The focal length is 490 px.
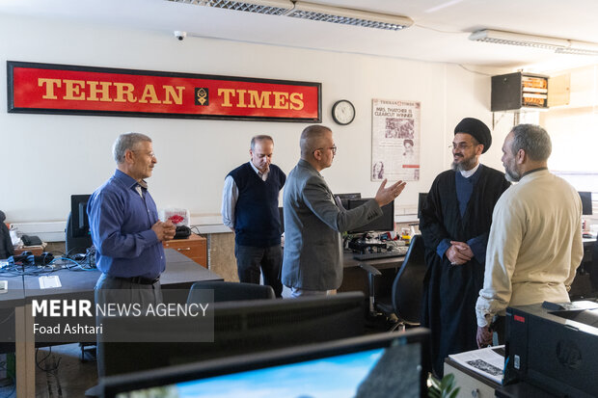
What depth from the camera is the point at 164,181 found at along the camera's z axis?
5094mm

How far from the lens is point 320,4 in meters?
4.07

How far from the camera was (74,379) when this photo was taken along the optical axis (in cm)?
337

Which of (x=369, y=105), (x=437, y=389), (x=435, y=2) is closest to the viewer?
(x=437, y=389)

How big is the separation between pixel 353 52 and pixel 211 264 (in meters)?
3.07

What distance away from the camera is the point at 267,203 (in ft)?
13.1

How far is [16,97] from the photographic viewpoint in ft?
14.6

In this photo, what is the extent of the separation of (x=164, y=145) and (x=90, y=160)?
736 millimetres

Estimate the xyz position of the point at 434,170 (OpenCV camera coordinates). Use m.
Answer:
(1.85, -0.40, 6.64)

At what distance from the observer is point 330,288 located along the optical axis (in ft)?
8.32

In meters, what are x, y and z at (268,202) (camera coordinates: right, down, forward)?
(-0.25, 0.03, 4.00)

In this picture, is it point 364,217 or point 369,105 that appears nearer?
point 364,217

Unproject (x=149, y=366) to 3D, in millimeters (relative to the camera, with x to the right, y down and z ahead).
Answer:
(-279, 312, 903)

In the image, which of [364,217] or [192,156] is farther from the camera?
[192,156]

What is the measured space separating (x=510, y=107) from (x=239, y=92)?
3833 mm

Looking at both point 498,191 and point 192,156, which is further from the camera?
point 192,156

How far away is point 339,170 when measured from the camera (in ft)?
19.7

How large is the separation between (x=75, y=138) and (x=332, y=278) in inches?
132

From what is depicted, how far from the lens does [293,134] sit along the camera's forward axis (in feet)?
18.8

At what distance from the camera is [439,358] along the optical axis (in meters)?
2.79

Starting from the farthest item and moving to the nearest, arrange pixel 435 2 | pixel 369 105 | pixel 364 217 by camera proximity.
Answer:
pixel 369 105, pixel 435 2, pixel 364 217

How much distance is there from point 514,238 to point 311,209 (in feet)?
3.22

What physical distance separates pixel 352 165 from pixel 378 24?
6.51ft
